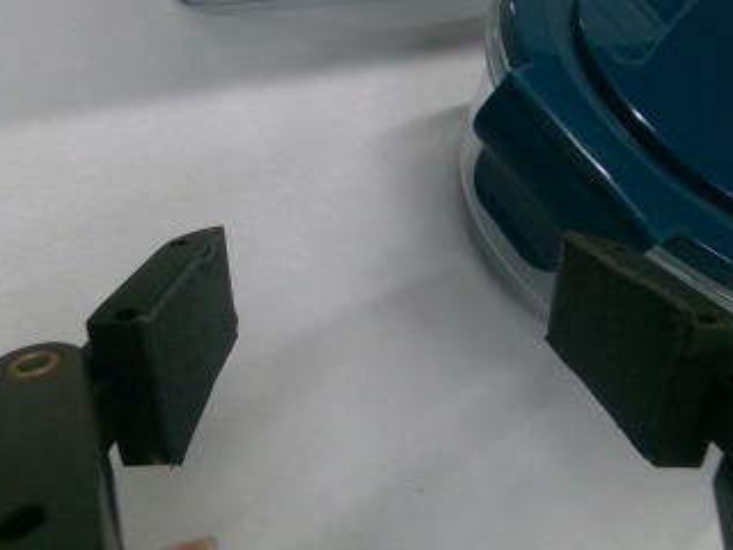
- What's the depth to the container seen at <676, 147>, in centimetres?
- 11.8 centimetres.
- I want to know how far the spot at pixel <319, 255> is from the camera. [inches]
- 6.1 inches.
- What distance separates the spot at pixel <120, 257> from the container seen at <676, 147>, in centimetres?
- 14.5 centimetres.
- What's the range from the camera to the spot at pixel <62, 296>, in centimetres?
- 12.7 centimetres.
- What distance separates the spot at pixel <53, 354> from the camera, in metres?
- 0.070 metres.
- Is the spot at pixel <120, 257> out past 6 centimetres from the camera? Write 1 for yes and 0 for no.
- 1
